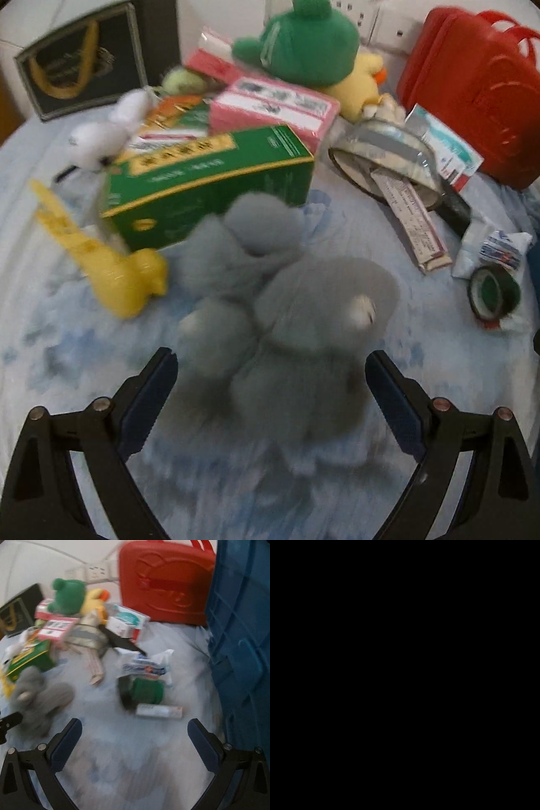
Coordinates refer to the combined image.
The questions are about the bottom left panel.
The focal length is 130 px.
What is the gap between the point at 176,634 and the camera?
0.28 meters

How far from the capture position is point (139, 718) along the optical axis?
192 mm

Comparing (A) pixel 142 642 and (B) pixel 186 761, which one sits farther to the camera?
(A) pixel 142 642

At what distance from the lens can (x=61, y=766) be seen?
58 mm

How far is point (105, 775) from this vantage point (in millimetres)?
144

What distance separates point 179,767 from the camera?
14.5cm

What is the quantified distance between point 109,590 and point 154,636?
24.6cm

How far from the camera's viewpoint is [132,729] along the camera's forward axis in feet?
0.60

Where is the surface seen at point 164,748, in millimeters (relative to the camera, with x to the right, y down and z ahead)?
(44, 108, 164)

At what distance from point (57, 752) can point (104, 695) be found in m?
0.16

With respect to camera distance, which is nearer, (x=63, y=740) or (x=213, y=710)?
(x=63, y=740)

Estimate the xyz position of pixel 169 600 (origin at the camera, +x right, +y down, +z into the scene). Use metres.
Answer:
(0.077, -0.169, 0.248)

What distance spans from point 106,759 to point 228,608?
0.25 m

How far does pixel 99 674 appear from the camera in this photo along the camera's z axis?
0.23 metres

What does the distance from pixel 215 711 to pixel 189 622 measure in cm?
22.7

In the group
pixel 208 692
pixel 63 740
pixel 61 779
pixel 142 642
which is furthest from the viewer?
pixel 142 642

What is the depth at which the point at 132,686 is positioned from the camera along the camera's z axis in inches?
7.09
